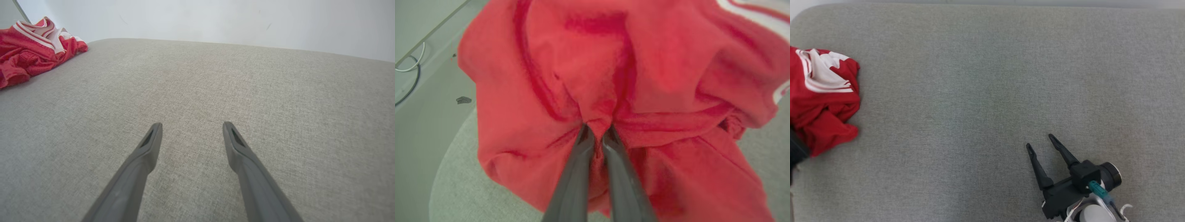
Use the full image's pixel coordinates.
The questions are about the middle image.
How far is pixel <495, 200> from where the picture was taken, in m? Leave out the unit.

0.122

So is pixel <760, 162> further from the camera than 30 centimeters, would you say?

No.

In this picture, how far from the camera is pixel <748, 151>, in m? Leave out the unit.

0.123

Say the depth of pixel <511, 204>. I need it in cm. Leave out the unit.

12.2

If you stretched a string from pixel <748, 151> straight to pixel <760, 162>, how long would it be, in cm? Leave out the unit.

1.4

